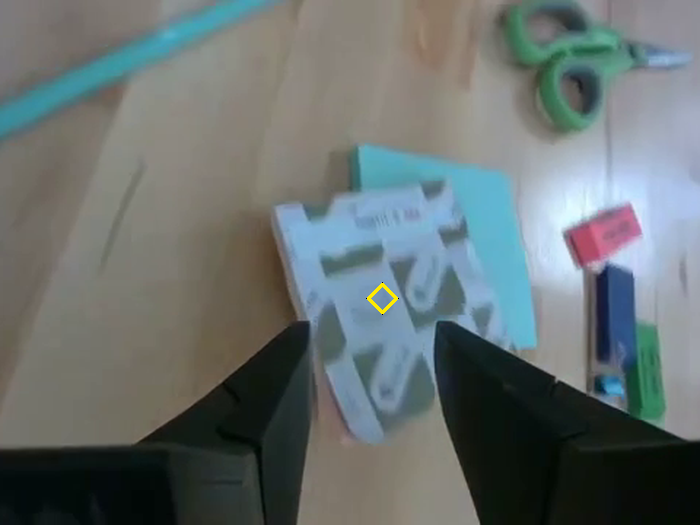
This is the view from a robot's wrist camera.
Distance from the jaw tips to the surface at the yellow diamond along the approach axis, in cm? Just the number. 4.6
